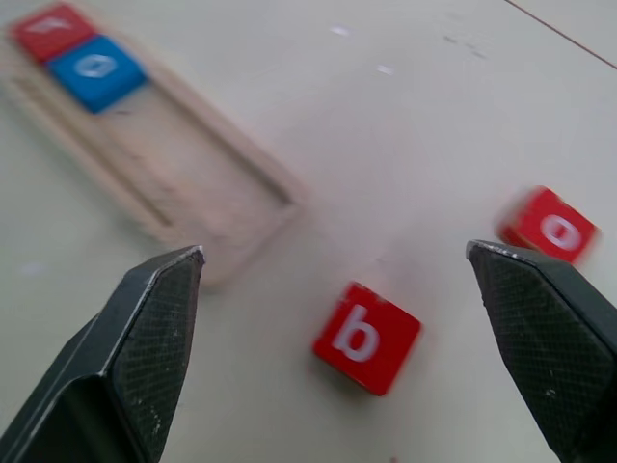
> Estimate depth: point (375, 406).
about 136 millimetres
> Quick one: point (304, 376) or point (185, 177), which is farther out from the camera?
point (185, 177)
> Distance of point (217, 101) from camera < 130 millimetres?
no
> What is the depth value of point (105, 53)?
about 183 millimetres
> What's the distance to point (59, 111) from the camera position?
about 174 millimetres
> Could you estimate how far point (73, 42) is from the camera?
about 183 millimetres
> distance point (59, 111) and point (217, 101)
about 72 millimetres
